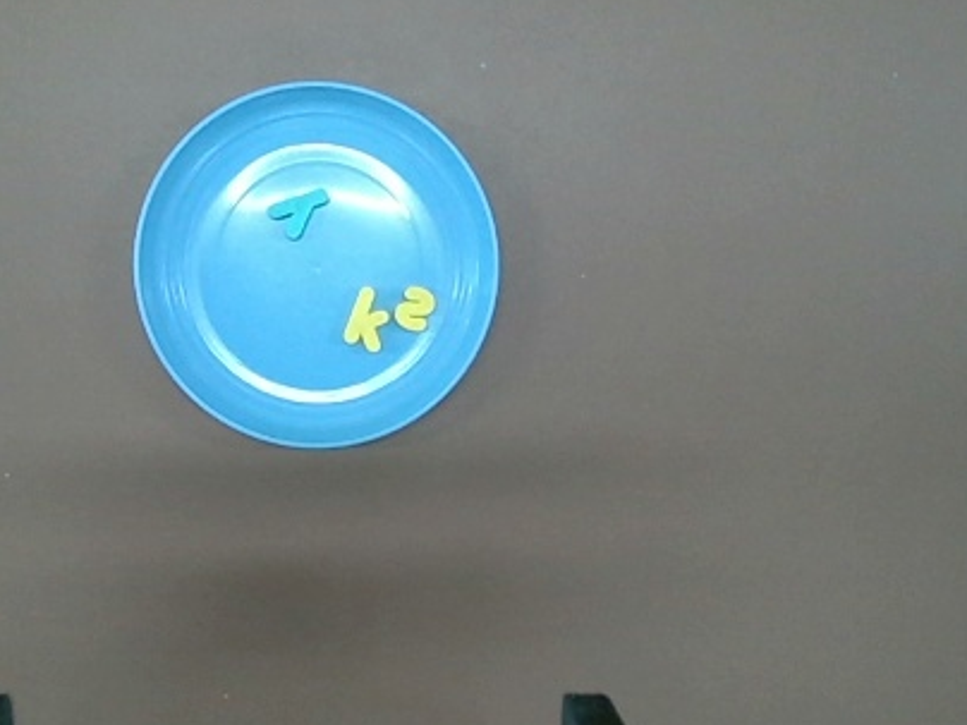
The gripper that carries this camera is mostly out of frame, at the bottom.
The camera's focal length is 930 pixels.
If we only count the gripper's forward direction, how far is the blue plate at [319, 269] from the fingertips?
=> 36.5 cm
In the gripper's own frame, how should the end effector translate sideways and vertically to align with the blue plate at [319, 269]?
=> 0.7 cm to the left and 8.4 cm up
